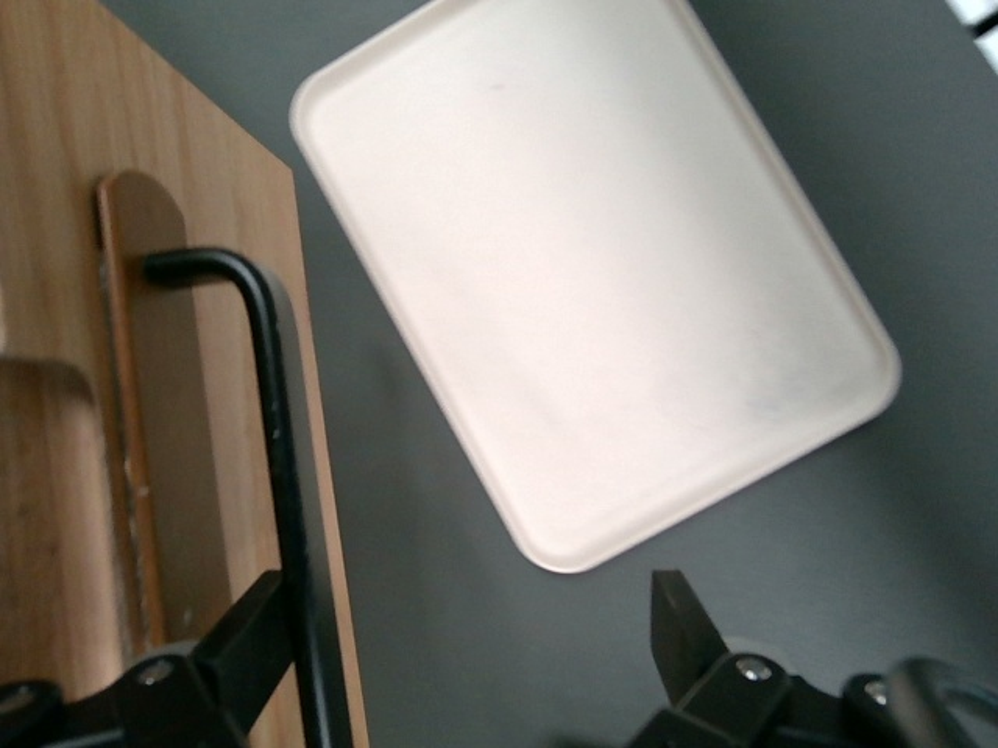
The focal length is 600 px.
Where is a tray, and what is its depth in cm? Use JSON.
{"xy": [632, 315], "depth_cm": 40.6}
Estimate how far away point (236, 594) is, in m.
0.173
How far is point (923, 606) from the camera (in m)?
0.388
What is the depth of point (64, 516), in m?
0.143
